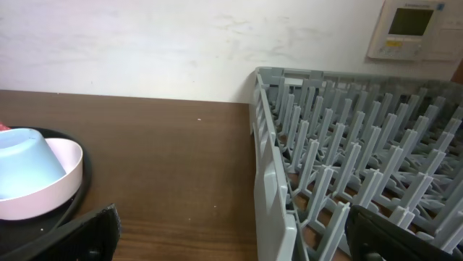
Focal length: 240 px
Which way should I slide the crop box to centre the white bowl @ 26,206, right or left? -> Left.
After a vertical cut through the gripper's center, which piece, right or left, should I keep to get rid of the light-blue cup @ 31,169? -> Right.
